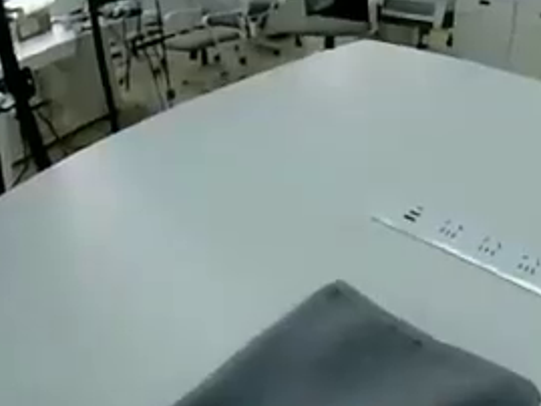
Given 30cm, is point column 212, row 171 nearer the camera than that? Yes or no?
No

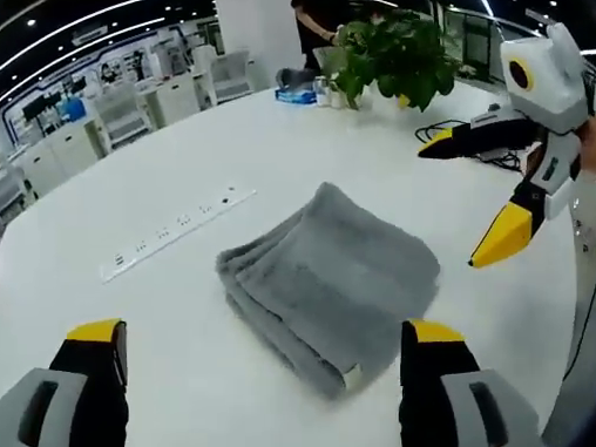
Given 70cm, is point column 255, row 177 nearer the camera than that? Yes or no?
Yes

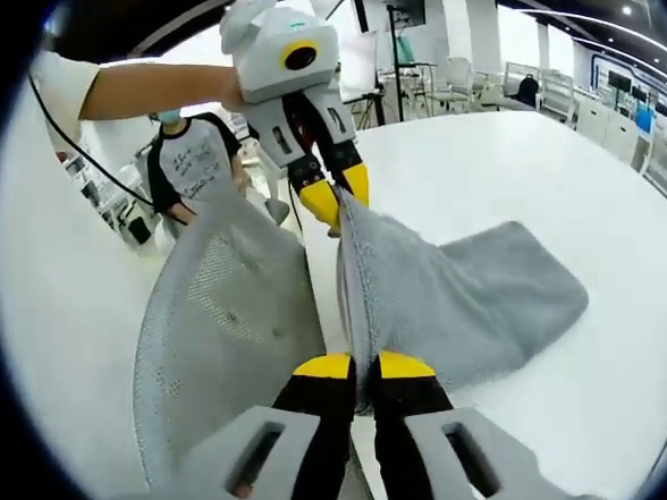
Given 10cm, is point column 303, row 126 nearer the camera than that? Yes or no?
No

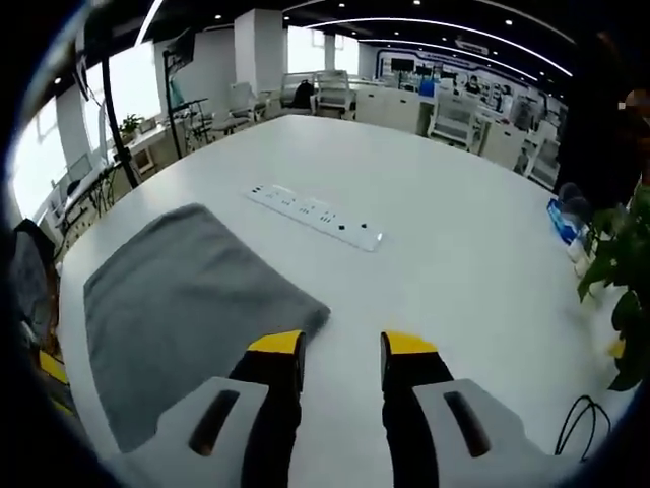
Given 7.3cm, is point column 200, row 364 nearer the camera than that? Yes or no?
No

